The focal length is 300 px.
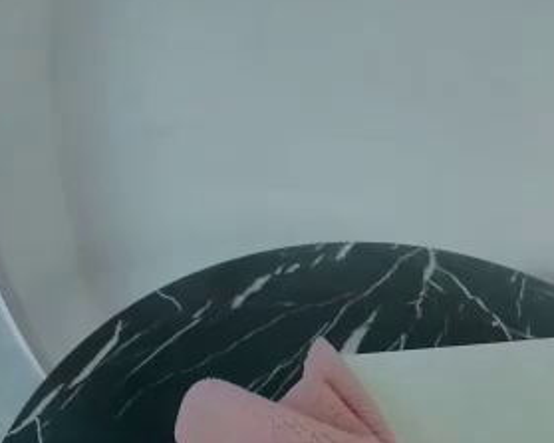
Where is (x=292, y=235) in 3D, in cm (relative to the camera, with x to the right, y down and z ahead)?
(3.9, 3.4, 79.6)

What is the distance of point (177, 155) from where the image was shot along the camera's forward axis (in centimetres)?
81.8

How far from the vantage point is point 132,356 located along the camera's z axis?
0.27 meters

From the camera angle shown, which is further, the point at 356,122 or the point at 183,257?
the point at 183,257

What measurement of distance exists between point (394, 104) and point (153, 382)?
674mm

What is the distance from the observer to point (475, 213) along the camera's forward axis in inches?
25.96

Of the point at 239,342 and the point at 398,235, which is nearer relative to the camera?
the point at 239,342

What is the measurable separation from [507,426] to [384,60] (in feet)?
2.36

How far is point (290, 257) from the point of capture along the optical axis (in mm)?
447

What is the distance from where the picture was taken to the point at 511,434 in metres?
0.09

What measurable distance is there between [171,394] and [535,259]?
894 millimetres

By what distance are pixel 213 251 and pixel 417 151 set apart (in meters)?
0.57

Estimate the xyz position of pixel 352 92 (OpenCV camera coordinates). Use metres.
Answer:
(0.147, -0.290, 0.678)

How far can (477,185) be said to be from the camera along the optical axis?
0.65m

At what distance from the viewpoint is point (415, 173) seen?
681mm

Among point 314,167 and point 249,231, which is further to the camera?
point 249,231

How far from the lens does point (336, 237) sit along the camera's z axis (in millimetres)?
767

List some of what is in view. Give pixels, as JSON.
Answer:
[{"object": "cloth", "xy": [280, 438]}]
